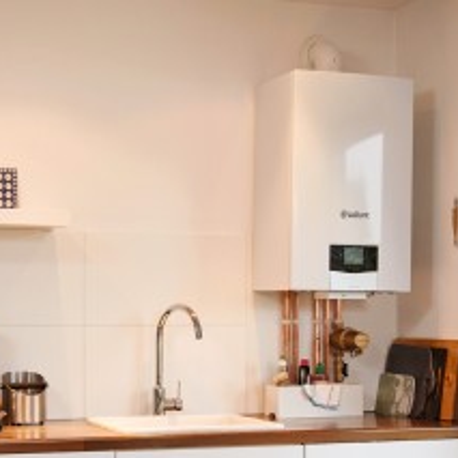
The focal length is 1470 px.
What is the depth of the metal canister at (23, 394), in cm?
415.2
